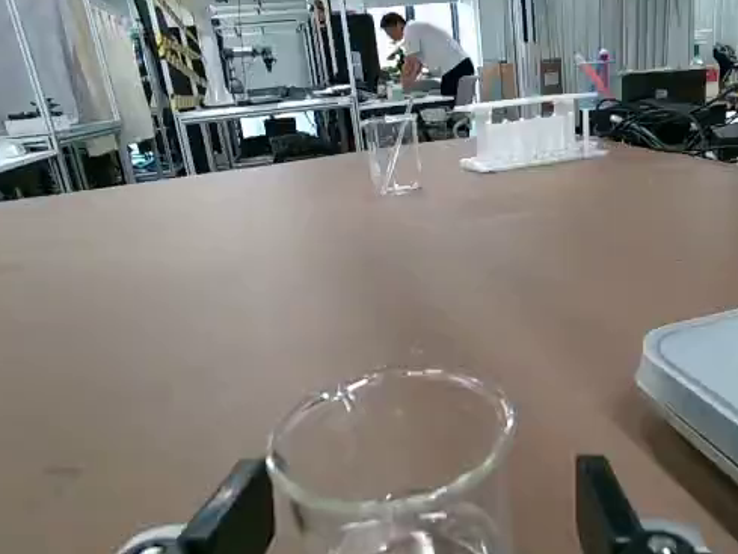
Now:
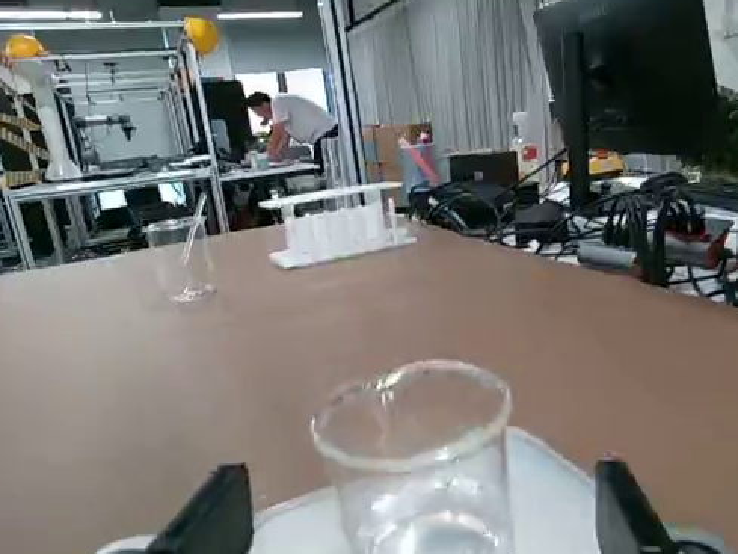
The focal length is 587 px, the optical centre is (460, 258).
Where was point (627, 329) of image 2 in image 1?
out of view
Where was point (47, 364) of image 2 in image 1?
[298, 237]
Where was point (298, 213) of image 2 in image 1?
[492, 118]
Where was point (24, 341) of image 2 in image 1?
[265, 220]
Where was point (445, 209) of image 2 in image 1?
[633, 125]
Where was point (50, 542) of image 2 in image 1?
[400, 362]
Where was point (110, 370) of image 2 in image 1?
[361, 243]
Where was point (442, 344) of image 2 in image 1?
[701, 236]
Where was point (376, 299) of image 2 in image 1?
[597, 199]
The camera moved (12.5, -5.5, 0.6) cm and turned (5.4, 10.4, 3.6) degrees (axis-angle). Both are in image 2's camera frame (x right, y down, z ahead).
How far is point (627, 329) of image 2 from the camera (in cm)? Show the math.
Same point in image 1: out of view, so can't triangulate
Estimated depth ~ 49.9 cm
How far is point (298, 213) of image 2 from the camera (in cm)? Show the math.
Same point in image 1: (492, 118)
Lens distortion: small
Corrected for the turn = (492, 118) rotated by (-5.4, -10.4, -3.6) degrees = (378, 176)
Shift in x = 378 - 298 = 80 px
Pixels from centre = 378 - 460 = -82 px
Depth = (focal length * move right - pixels from centre * move ahead) / shift = (587 * 12.5 - (-82) * 0.6) / 80 = (7337.5 - (-49.2)) / 80 = 7386.7 / 80 = 92.3 cm
